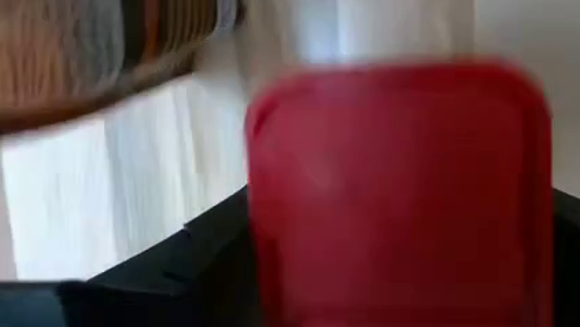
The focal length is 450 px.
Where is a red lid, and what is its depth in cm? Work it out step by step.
Location: (402, 195)
Endpoints: (251, 216), (550, 210)
Size in the image = √((550 - 251)² + (216 - 210)²) = 299 px
Physical size ≈ 4.7 cm
Depth = focal length × physical size / size in the image = 450 × 4.7 / 299 = 7.1 cm
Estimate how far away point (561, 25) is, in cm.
13.9
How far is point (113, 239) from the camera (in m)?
0.168
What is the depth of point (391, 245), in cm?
6.9
